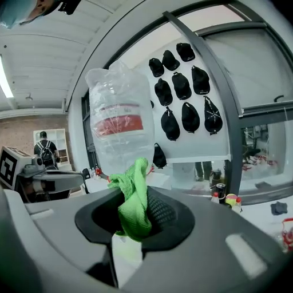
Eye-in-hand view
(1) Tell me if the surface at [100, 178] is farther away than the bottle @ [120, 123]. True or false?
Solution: true
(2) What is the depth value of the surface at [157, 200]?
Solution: I'd say 7.9 cm.
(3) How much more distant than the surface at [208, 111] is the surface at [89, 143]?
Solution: It's 140.3 cm deeper.
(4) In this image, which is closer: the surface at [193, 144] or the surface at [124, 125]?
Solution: The surface at [124, 125], it seems.
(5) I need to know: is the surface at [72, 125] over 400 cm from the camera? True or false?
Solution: false
